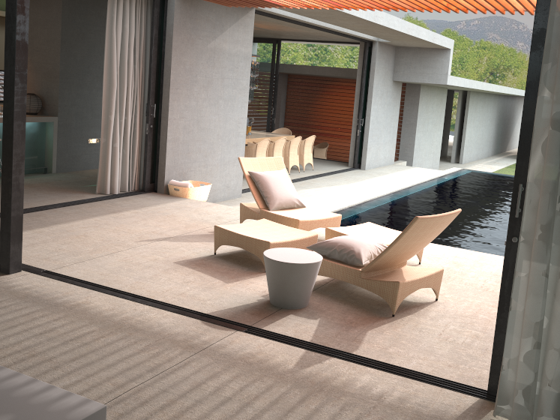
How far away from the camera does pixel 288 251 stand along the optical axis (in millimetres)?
5403

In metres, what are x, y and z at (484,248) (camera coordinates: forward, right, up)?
(9.21, 2.85, -0.54)

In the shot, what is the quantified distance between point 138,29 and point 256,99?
9977mm

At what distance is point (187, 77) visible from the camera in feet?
31.9

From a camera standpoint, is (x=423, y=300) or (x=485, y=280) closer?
(x=423, y=300)

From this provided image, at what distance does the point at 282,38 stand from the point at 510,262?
15485 mm

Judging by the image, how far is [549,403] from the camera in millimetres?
3358

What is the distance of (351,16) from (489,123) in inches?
840

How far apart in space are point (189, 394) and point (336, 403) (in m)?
0.81

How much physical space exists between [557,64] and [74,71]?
29.2 feet

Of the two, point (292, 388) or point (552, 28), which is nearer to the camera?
point (552, 28)

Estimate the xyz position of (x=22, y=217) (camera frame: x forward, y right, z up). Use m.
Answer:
(5.48, -2.11, -0.05)

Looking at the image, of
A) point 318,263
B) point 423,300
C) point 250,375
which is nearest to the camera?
point 250,375

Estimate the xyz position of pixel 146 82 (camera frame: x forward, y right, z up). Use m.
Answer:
(9.48, -1.92, 1.83)

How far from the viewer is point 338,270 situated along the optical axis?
556 centimetres

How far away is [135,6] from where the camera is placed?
912 centimetres

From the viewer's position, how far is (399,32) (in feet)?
44.2

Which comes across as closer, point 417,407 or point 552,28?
point 552,28

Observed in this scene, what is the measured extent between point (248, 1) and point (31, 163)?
436cm

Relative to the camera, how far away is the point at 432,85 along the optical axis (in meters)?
21.3

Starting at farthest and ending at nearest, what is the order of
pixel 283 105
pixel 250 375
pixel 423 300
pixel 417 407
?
pixel 283 105 → pixel 423 300 → pixel 250 375 → pixel 417 407

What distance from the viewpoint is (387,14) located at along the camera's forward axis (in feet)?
40.8

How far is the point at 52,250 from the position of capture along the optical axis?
20.8 ft
